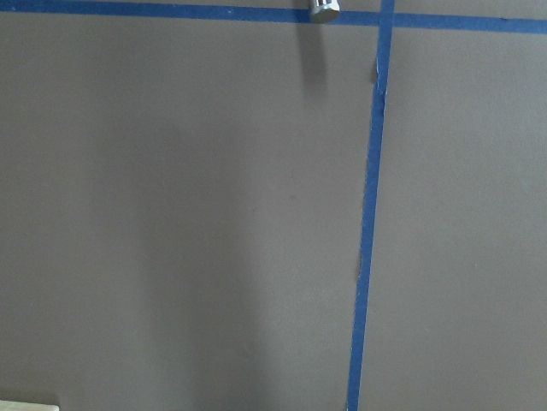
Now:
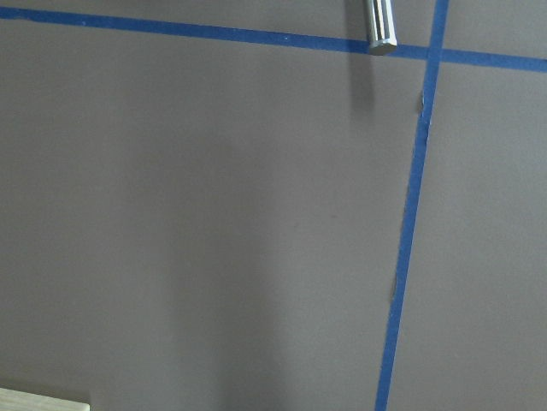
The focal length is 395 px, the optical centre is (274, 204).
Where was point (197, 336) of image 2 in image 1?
[162, 328]
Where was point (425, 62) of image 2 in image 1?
[377, 28]
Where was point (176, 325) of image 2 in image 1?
[140, 320]
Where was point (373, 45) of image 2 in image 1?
[314, 12]
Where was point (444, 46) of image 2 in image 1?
[395, 10]
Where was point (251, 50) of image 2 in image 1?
[194, 26]
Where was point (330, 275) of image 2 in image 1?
[294, 257]
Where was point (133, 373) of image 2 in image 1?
[101, 371]
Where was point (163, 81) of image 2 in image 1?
[103, 66]
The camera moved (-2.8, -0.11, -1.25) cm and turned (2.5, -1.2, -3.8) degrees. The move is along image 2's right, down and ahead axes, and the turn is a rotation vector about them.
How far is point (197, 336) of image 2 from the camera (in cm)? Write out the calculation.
Same point in image 1: (162, 328)
Lens distortion: small
Corrected for the turn = (162, 328) rotated by (-2.5, 1.2, 3.8) degrees = (161, 339)
Parallax in x = 161 - 197 = -36 px
Pixels from centre = 161 - 274 = -113 px
Depth = (focal length · move right - pixels from centre · move ahead) / parallax = (395 · (-2.8) - (-113) · (-1.25)) / (-36) = (-1106 - 141.25) / (-36) = -1247.25 / (-36) = 34.6 cm
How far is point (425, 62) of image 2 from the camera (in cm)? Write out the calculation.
Same point in image 1: (377, 28)
Lens distortion: small
Corrected for the turn = (377, 28) rotated by (-2.5, 1.2, 3.8) degrees = (395, 55)
Parallax in x = 395 - 425 = -30 px
Pixels from centre = 395 - 274 = 121 px
Depth = (focal length · move right - pixels from centre · move ahead) / parallax = (395 · (-2.8) - 121 · (-1.25)) / (-30) = (-1106 - (-151.25)) / (-30) = -954.75 / (-30) = 31.8 cm
